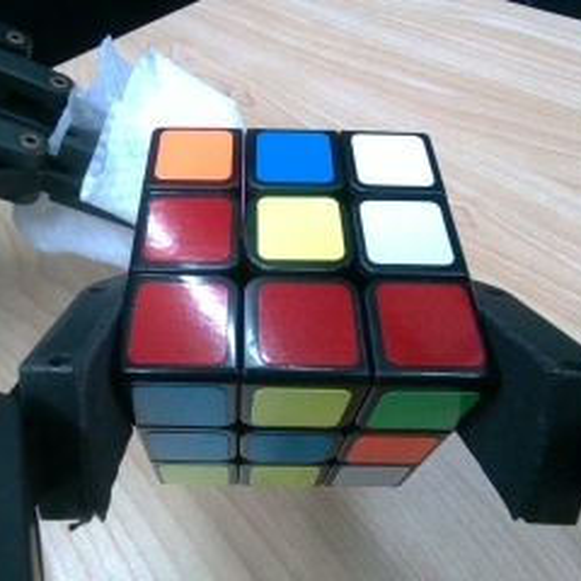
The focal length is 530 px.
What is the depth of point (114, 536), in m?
0.17
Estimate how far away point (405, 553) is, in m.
0.15
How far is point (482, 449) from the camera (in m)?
0.08
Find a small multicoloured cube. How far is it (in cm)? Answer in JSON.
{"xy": [303, 364], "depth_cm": 6.8}
